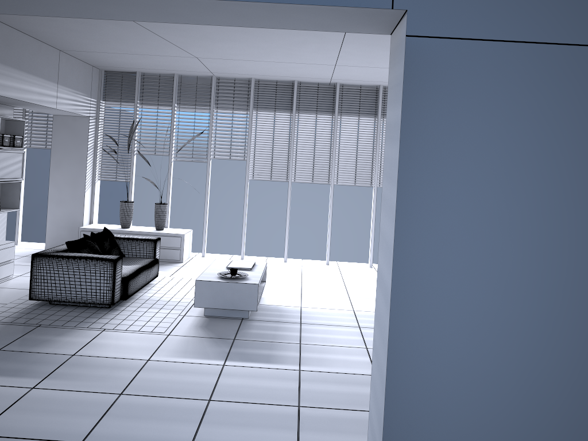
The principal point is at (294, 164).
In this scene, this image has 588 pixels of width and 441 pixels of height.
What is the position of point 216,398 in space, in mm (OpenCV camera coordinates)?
(-528, 1593, 3436)

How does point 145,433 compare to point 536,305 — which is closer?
point 536,305

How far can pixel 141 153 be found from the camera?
8.65 m

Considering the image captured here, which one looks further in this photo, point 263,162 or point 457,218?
point 263,162

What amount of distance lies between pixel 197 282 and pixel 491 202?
3.61 m

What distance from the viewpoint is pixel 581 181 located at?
225cm

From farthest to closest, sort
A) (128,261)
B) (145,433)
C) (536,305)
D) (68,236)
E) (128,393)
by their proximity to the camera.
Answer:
(68,236) → (128,261) → (128,393) → (145,433) → (536,305)

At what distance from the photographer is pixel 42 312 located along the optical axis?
507 centimetres

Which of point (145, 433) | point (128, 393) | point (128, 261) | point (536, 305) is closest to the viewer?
point (536, 305)

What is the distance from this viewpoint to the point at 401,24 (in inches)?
79.4

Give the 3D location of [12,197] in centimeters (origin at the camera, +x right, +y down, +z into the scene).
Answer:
(-387, 45, 696)

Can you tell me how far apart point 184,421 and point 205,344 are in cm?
134

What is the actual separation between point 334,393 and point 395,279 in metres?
1.78

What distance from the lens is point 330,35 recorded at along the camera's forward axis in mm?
5505

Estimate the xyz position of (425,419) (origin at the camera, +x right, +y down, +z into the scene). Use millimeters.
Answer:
(586, 1141, 2262)

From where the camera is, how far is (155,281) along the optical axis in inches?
260

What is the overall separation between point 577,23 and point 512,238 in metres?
1.00

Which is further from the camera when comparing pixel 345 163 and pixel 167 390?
pixel 345 163

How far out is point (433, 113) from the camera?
227 cm

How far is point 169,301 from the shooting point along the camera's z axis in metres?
5.73

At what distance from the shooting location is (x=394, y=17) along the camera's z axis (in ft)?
6.61

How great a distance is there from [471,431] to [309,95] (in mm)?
6779

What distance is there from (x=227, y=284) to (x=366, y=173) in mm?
4041
